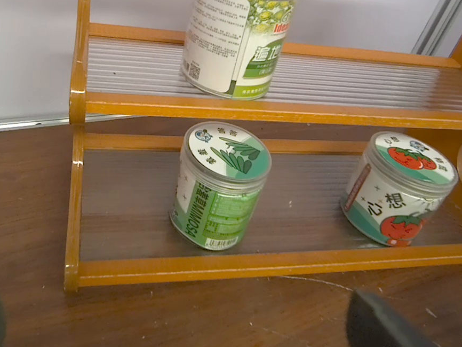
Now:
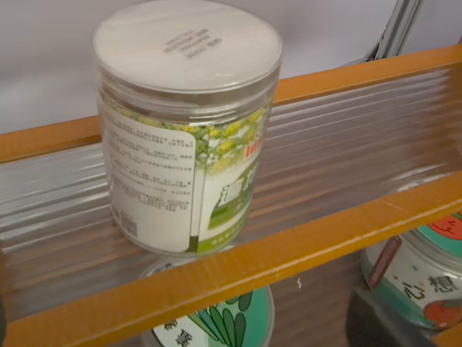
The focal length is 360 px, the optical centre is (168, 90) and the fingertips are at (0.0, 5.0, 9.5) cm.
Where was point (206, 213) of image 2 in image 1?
[244, 63]
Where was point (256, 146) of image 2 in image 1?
[283, 28]
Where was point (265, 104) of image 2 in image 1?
out of view
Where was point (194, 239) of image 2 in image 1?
[233, 83]
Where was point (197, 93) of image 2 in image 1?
out of view
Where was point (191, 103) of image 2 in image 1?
out of view
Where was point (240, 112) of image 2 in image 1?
out of view
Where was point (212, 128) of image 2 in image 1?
[260, 0]
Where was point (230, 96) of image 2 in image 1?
out of view
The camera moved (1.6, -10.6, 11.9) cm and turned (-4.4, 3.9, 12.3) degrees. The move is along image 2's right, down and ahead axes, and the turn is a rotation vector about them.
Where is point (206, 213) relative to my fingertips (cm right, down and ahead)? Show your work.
Match in image 1: (244, 63)
Lens distortion: small
Without the rotation = (244, 63) rotated by (4.4, -3.9, -12.3) degrees = (209, 23)
Parallax in y = 23 - 213 = -190 px
Pixels from centre = 23 - 90 = -67 px
Depth = (focal length * move down - pixels from centre * move ahead) / parallax = (360 * (-10.6) - (-67) * 11.9) / (-190) = (-3816 - (-797.3)) / (-190) = -3018.7 / (-190) = 15.9 cm
Right of the camera ~ 1.6 cm
Down from the camera ~ 5.1 cm
Offset = (right, down, depth) - fingertips = (1.6, 5.1, 15.9) - (0.0, 5.0, 9.5) = (1.6, 0.1, 6.4) cm
Between the fingers? no
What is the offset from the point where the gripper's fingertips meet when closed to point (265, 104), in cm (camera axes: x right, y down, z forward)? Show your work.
Match in image 1: out of view, so can't triangulate
Depth ~ 15.2 cm
Right of the camera = (x - centre x) * depth / focal length = (265 - 168) * 15.2 / 360 = 4.1 cm
Down from the camera = (y - centre y) * depth / focal length = (104 - 90) * 15.2 / 360 = 0.6 cm
Offset = (right, down, depth) - fingertips = (4.1, 0.6, 15.2) - (0.0, 5.0, 9.5) = (4.1, -4.4, 5.7) cm
Between the fingers? no
